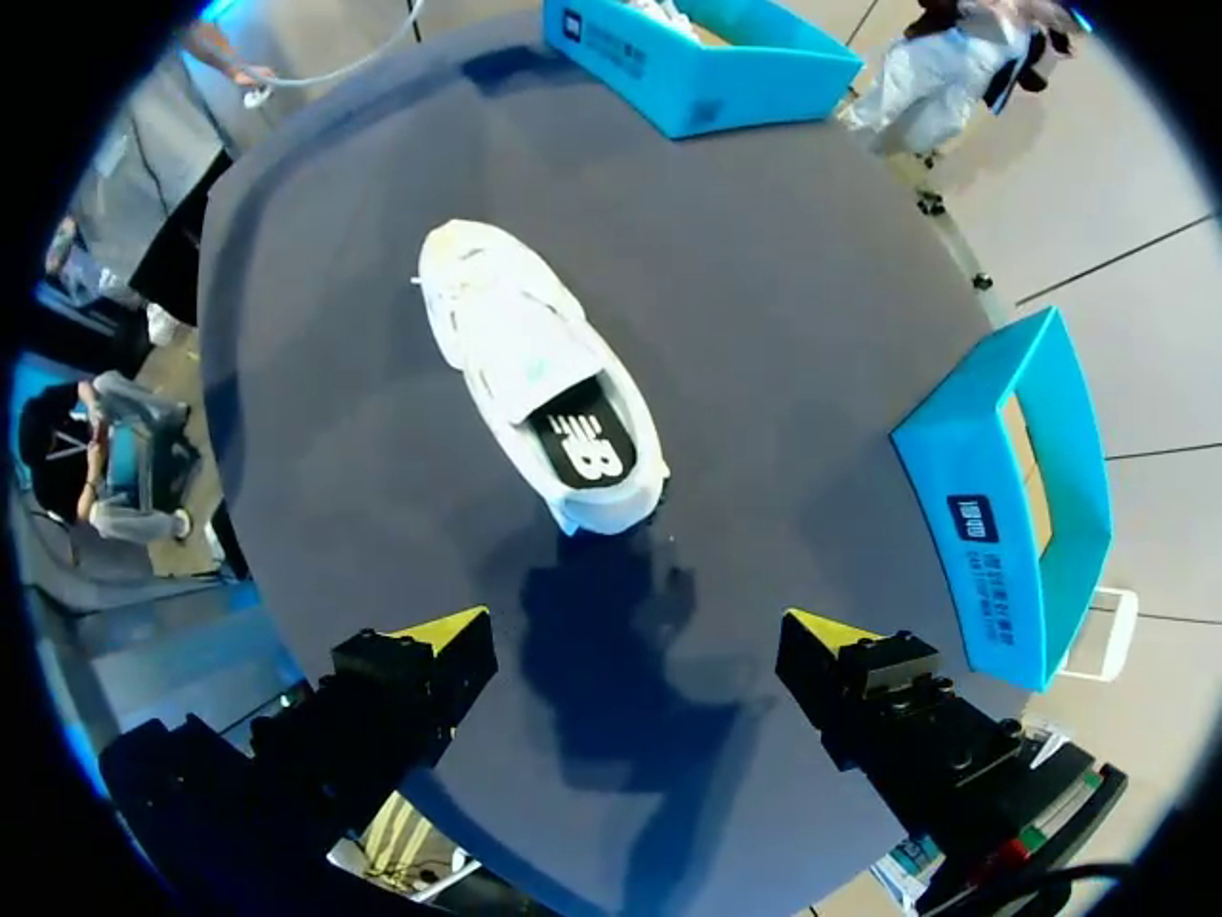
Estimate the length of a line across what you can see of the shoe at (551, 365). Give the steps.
Real span ≈ 8.8 cm
Opposite edges: (482, 414), (598, 333)
Apparent span = √((598 − 482)² + (414 − 333)²) = 141 px
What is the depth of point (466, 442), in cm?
30.6
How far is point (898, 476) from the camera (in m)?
0.353
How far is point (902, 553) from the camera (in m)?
0.349
